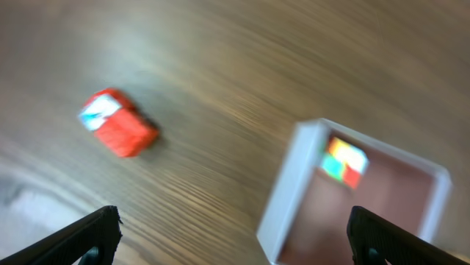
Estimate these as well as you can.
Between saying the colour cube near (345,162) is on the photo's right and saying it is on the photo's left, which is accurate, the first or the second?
the first

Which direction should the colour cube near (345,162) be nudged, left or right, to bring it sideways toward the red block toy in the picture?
left

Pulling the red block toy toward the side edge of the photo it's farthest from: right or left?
right

